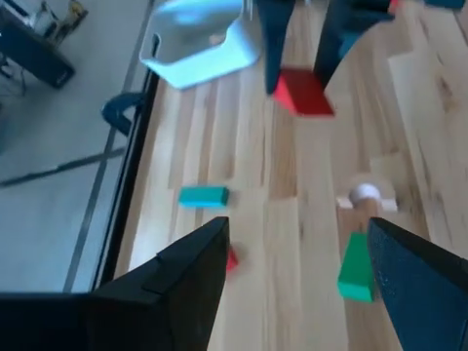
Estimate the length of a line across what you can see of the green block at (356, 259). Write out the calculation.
Physical size ≈ 6.5 cm
Edges: (356, 233), (356, 299)
Apparent size = 299 - 233 = 66 px
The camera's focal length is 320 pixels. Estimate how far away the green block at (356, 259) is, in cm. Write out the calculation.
Distance from the camera = focal length · physical size / apparent size = 320 · 6.5 / 66 = 31.5 cm
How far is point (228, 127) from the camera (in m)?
0.484
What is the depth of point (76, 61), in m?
3.091
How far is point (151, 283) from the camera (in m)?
0.062
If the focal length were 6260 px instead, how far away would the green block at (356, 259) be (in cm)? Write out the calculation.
Distance from the camera = focal length · physical size / apparent size = 6260 · 6.5 / 66 = 616.5 cm
